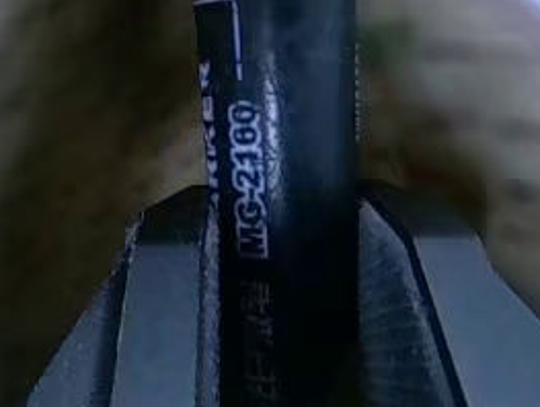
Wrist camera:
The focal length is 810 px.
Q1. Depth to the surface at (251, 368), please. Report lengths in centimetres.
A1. 9.4

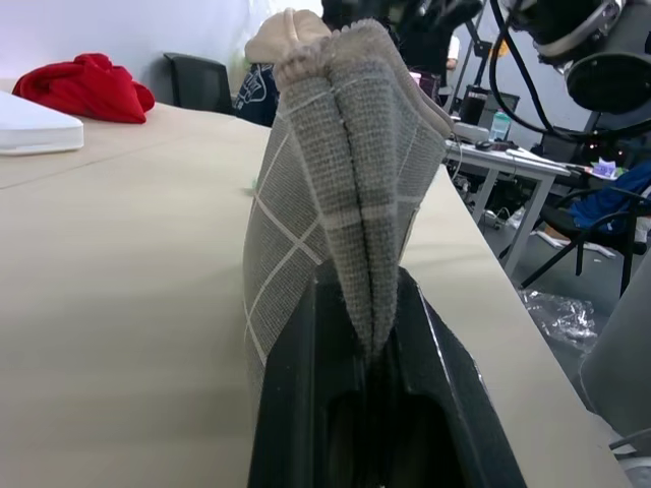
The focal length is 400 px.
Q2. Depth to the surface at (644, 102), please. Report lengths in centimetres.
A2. 30.1

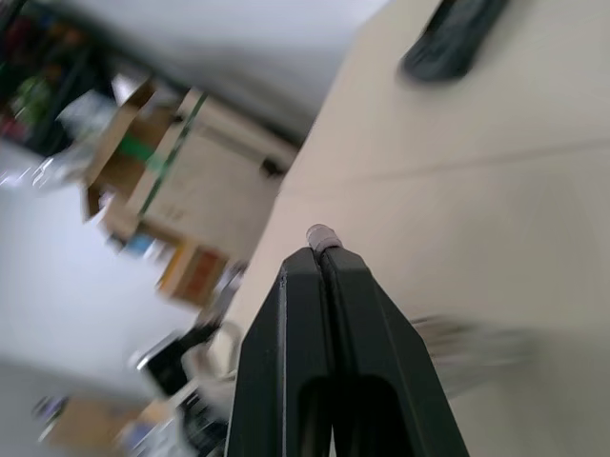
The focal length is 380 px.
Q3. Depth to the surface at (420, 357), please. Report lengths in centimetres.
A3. 6.3

